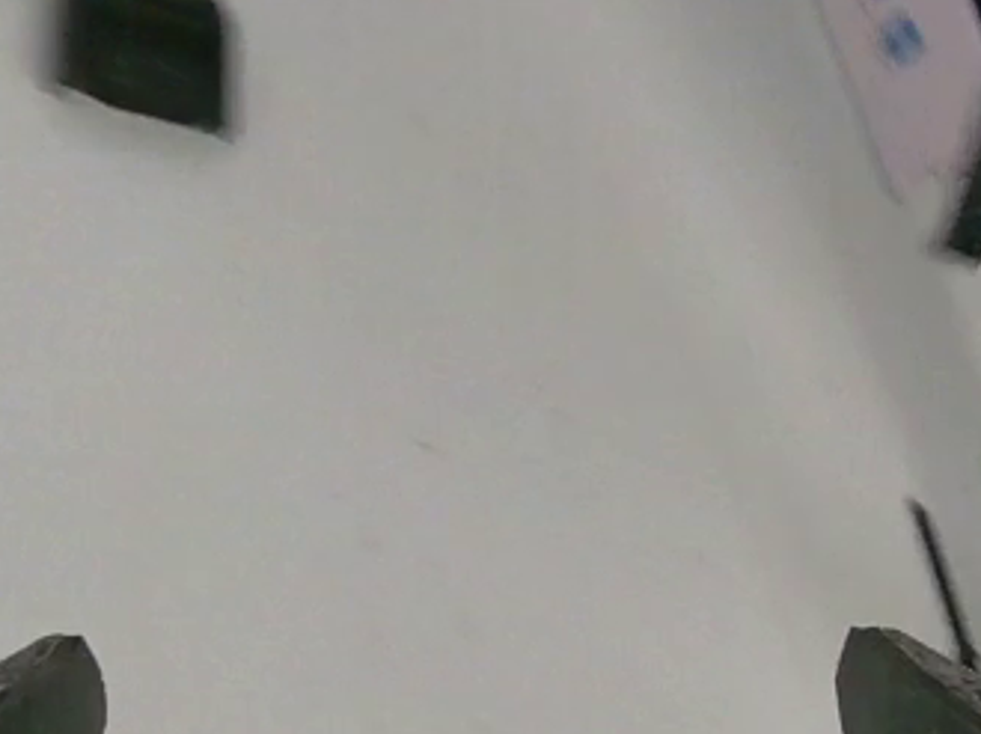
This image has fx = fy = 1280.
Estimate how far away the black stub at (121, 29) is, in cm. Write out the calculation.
Real span ≈ 4.7 cm
Edges: (56, 13), (226, 57)
Span in pixels = √((226 - 56)² + (57 - 13)²) = 176 px
Depth = focal length × real span / span in pixels = 1280 × 4.7 / 176 = 34.2 cm
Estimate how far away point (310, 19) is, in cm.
39.3
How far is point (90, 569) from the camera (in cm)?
31.6
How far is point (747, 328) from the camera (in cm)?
47.6
